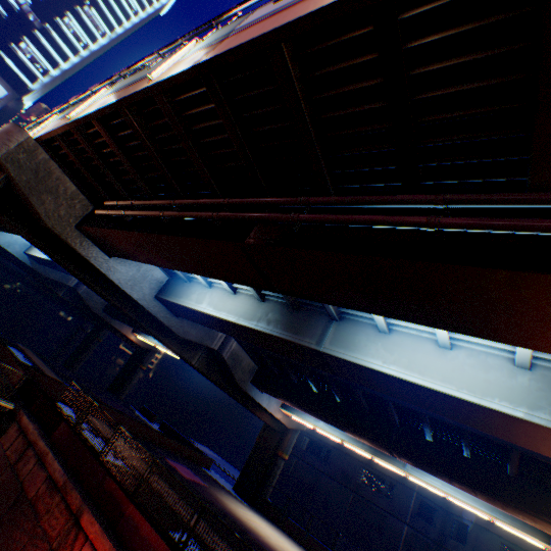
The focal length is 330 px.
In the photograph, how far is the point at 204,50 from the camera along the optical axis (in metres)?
6.88

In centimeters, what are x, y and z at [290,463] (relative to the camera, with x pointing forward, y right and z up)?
(4094, 167, -2273)

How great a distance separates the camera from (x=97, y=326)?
187 feet

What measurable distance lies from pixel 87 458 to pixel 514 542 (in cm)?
3589

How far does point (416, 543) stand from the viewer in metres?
33.2

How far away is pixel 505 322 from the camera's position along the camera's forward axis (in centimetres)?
555

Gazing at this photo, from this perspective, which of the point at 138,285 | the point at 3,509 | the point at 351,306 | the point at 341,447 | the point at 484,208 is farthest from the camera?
the point at 341,447

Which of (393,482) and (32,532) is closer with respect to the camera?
(32,532)

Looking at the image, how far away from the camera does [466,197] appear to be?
5227 mm

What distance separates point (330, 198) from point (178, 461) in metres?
28.0

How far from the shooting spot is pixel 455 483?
57.5 feet

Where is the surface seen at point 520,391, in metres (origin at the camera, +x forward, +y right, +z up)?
(8.35, 5.94, -2.78)

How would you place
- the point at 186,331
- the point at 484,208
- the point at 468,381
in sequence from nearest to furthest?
the point at 484,208, the point at 468,381, the point at 186,331

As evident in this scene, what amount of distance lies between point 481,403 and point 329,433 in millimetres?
20028

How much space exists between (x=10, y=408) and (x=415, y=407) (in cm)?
1987

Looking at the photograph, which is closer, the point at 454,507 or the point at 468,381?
the point at 468,381

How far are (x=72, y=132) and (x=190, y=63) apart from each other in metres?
6.57

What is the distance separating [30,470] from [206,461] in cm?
2352

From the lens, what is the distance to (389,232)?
5963mm

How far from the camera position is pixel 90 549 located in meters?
9.86

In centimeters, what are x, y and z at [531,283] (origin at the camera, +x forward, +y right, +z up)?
(462, 347, -9)

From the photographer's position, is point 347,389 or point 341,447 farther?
point 341,447

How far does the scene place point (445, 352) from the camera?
9.62 m
